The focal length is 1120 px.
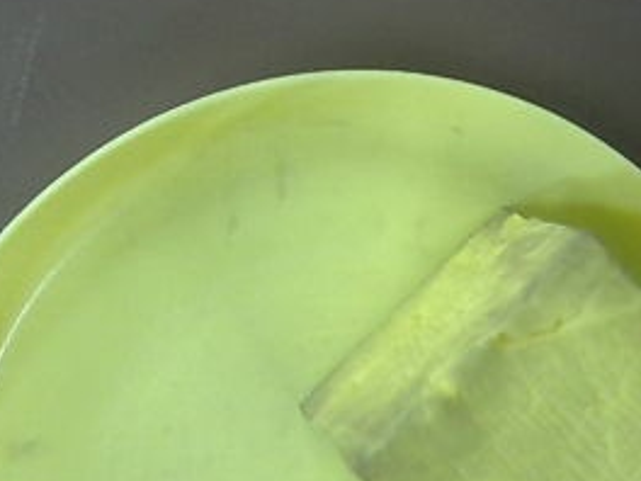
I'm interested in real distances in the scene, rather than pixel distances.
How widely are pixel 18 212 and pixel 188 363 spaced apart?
0.155 feet

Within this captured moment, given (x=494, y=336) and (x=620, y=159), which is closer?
(x=494, y=336)

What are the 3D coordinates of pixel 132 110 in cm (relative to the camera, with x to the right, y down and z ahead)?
(-3.9, -2.7, 23.4)

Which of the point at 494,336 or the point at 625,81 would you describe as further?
the point at 625,81

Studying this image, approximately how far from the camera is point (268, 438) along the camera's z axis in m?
0.243

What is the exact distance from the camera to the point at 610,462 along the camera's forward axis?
19.2 cm

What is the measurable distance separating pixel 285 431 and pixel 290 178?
0.179 ft

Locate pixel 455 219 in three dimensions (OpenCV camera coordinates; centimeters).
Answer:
(2.9, -0.4, 24.1)

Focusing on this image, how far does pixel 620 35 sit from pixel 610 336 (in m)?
0.082

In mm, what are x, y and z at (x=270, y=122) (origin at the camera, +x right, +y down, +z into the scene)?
(-10, -24, 229)

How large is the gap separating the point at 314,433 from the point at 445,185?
6.0cm

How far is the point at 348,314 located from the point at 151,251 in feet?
0.144

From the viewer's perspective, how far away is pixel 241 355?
0.787ft

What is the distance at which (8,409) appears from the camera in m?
0.234

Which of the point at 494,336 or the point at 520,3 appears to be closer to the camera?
the point at 494,336

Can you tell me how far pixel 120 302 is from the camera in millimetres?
234

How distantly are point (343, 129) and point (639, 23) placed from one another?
0.071 metres

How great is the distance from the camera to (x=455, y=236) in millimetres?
242

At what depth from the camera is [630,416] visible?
0.194m

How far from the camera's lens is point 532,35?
0.242 m

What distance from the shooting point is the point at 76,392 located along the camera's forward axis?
0.236 meters
